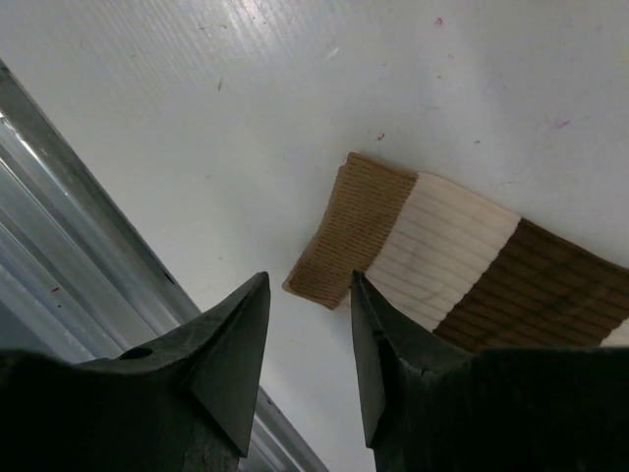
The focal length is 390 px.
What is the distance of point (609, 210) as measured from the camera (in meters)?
0.15

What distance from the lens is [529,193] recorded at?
0.500 ft

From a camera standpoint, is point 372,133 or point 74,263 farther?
point 74,263

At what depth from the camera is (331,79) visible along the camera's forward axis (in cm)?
14.1

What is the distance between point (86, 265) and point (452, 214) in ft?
0.59

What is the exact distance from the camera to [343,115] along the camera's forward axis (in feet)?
0.48

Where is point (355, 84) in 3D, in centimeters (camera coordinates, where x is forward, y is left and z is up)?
(14.1, -1.2, 5.5)

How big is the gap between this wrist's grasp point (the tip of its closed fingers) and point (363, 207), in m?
0.04

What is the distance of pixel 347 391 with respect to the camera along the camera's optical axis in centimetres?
22.3

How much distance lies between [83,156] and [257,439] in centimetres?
19.9

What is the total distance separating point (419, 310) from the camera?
0.19 m

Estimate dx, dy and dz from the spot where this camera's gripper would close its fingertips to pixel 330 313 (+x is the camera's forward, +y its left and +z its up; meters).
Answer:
(0.046, -0.009, -0.022)

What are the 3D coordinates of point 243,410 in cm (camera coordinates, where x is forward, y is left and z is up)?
(10.5, 2.2, -4.8)

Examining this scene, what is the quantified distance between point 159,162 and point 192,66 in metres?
0.04

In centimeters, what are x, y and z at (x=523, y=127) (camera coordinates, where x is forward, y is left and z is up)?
(14.1, -7.4, 3.9)

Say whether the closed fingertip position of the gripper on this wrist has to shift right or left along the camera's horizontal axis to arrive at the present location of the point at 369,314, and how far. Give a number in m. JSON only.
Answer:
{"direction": "right", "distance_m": 0.018}

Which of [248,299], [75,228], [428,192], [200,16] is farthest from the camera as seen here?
[75,228]

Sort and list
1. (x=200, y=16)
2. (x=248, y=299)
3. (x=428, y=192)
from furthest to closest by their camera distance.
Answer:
(x=428, y=192) → (x=200, y=16) → (x=248, y=299)

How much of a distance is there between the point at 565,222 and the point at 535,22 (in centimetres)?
7.8

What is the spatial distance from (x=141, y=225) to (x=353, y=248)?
102 mm

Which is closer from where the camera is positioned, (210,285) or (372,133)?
(372,133)

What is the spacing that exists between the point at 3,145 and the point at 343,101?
0.15m

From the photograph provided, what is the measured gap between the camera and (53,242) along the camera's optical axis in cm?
19.3

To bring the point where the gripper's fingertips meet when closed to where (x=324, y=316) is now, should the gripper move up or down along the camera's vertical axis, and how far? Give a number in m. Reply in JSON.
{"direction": "down", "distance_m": 0.023}

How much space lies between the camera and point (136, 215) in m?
0.18

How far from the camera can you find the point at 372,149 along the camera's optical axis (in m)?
0.15

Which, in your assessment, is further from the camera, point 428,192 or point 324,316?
point 324,316
